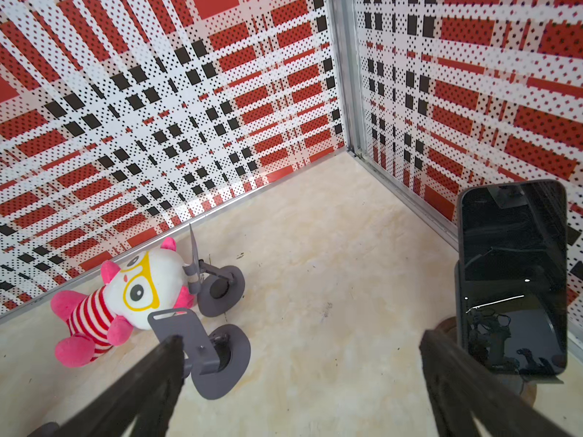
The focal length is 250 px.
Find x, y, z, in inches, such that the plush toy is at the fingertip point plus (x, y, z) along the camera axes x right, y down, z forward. (-8.9, 2.0, 10.3)
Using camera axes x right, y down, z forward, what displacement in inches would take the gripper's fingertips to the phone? (6.6, 1.2, 3.9)
